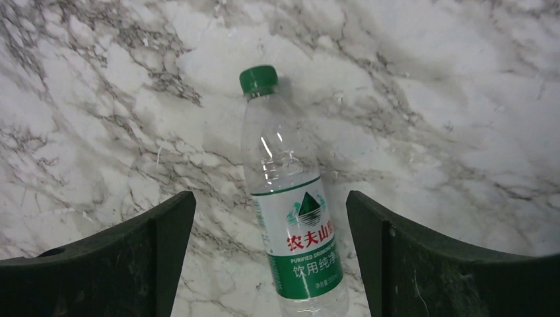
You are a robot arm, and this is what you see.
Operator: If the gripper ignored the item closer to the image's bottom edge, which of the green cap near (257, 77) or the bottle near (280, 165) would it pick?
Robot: the green cap
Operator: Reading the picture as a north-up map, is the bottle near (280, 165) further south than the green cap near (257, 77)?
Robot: yes
